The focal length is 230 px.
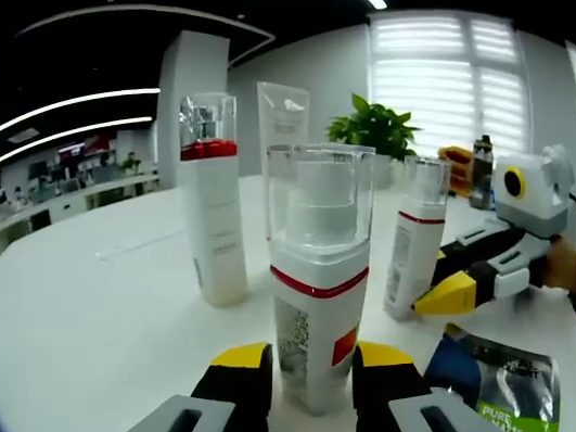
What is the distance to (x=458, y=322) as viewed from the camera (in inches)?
5.32

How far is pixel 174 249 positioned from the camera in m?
0.29

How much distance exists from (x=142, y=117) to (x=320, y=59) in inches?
177.67

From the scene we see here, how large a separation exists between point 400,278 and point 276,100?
182mm

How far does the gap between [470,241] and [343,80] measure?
2.67 m

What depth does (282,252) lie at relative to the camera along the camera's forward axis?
0.235 feet

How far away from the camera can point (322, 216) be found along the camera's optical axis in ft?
0.21

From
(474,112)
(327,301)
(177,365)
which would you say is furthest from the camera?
(474,112)

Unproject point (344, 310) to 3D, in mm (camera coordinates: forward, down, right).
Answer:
(71, 32, 19)

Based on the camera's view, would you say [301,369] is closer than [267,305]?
Yes

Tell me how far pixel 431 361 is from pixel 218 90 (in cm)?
307.0

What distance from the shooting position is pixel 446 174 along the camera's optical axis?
0.12m

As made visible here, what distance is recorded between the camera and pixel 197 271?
173mm

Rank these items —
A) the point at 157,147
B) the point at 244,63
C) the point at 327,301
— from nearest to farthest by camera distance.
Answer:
the point at 327,301 < the point at 157,147 < the point at 244,63

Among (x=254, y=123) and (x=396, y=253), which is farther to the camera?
(x=254, y=123)

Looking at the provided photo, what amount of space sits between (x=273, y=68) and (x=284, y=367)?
11.741 feet

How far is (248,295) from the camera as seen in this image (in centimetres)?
19.4

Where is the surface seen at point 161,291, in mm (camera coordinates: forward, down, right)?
(194, 71, -127)

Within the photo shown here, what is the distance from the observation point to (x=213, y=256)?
0.533 ft

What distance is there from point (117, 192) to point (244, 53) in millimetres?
2807

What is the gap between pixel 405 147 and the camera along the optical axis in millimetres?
759

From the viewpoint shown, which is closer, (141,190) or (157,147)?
(157,147)

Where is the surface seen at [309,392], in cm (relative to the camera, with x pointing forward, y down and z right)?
(8.2, 7.9, 0.8)
